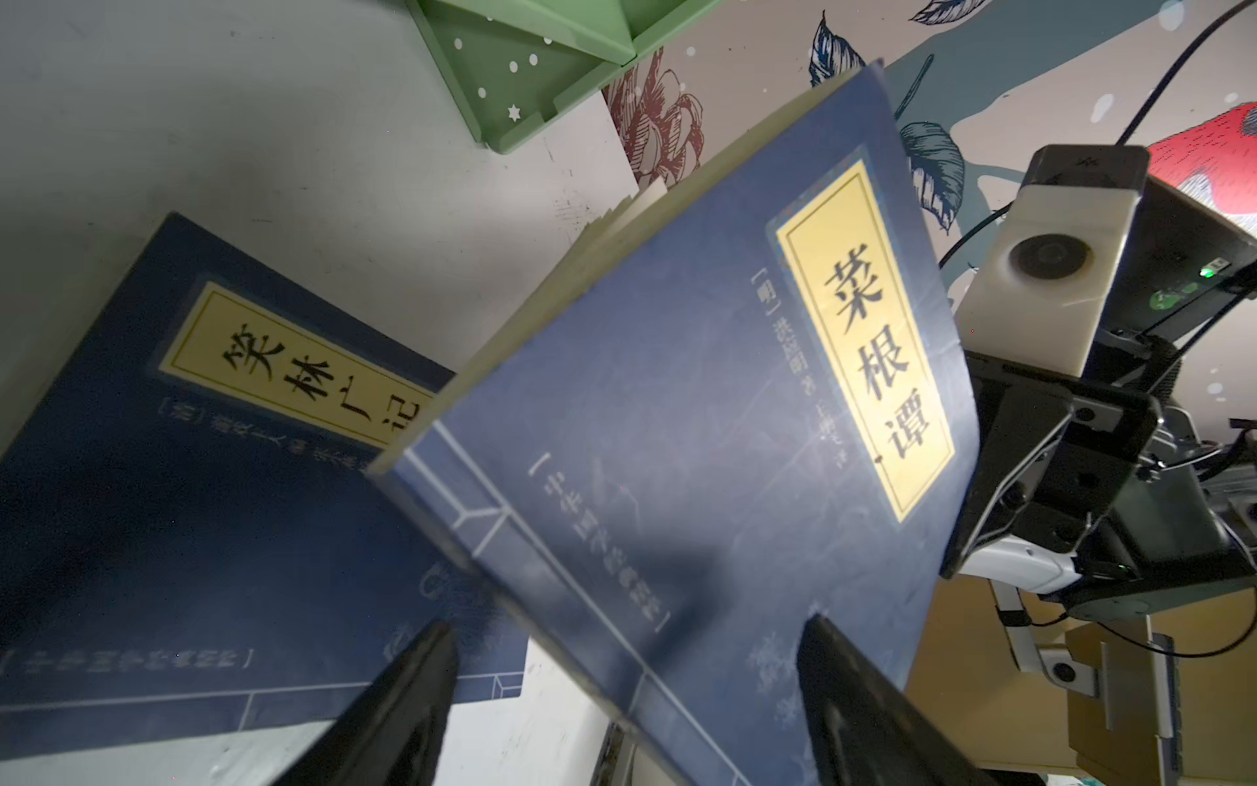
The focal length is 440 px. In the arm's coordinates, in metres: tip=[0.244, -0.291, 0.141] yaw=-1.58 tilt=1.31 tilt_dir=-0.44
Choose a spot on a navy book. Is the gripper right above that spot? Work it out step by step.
Navy book: pixel (220, 582)
Where the gripper would land: (622, 639)
Error right in the picture: about -0.035 m
Error up in the picture: about 0.019 m
Picture right, in the arm's axes = (cos(yaw), sin(yaw)) = (cos(-1.58), sin(-1.58)) = (-0.009, -1.000)
Picture up, in the arm's axes = (-sin(yaw), cos(yaw)) = (1.000, -0.009)
Move = error right * picture right + error up * picture up = -0.035 * (-0.009, -1.000) + 0.019 * (1.000, -0.009) = (0.019, 0.035) m
Target = tip + move = (0.244, -0.291) + (0.019, 0.035) = (0.263, -0.256) m
Distance to move = sqrt(0.019^2 + 0.035^2) = 0.040 m
Lined up (within 0.02 m)? 0.040 >= 0.02, so no
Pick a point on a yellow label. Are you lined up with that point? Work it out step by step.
Yellow label: pixel (237, 350)
Where the gripper would land: (622, 639)
Error right in the picture: about -0.061 m
Error up in the picture: about 0.081 m
Picture right, in the arm's axes = (cos(yaw), sin(yaw)) = (cos(-1.58), sin(-1.58)) = (-0.009, -1.000)
Picture up, in the arm's axes = (-sin(yaw), cos(yaw)) = (1.000, -0.009)
Move = error right * picture right + error up * picture up = -0.061 * (-0.009, -1.000) + 0.081 * (1.000, -0.009) = (0.082, 0.060) m
Target = tip + move = (0.244, -0.291) + (0.082, 0.060) = (0.326, -0.231) m
Distance to move = sqrt(0.082^2 + 0.060^2) = 0.102 m
Lined up (within 0.02 m)? 0.102 >= 0.02, so no
